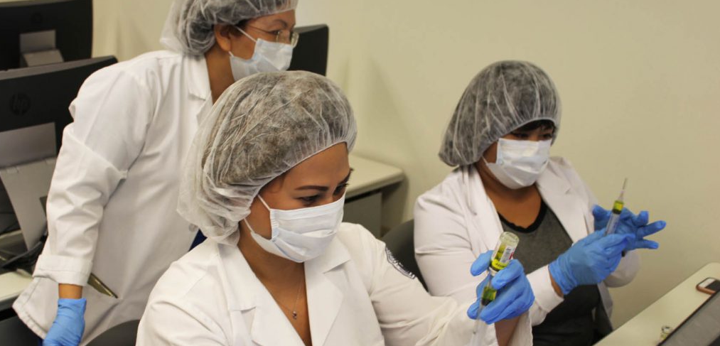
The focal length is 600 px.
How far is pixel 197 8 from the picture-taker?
1646 mm

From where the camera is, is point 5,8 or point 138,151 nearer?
point 138,151

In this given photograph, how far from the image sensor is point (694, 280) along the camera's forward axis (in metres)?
1.64

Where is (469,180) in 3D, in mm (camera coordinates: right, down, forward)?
(309, 20, 1689)

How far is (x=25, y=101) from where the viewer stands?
1.59 metres

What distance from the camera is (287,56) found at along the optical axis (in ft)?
5.69

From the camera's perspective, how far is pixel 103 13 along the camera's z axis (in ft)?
12.5

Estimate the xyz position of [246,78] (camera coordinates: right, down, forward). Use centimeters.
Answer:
(-21, -18, 112)

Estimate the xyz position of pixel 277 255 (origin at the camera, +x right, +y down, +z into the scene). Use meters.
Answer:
(-0.16, 0.16, 1.18)

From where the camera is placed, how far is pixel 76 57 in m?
2.76

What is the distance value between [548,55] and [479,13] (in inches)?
11.3

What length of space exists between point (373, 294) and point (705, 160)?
1101mm

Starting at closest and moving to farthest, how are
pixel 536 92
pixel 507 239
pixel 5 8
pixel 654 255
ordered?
pixel 507 239 → pixel 536 92 → pixel 654 255 → pixel 5 8

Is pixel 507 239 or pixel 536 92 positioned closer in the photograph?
pixel 507 239

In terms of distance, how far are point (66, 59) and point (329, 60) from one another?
1.23 meters

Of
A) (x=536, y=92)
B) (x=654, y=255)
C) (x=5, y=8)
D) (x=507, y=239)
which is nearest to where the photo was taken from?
(x=507, y=239)

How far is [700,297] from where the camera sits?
1569 millimetres

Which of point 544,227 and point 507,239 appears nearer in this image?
point 507,239

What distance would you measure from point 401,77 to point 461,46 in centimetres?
30

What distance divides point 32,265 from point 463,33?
5.11ft

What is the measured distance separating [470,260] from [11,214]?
1.40 m

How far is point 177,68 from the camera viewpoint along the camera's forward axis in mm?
1666

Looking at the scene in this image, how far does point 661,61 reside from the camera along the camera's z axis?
68.2 inches
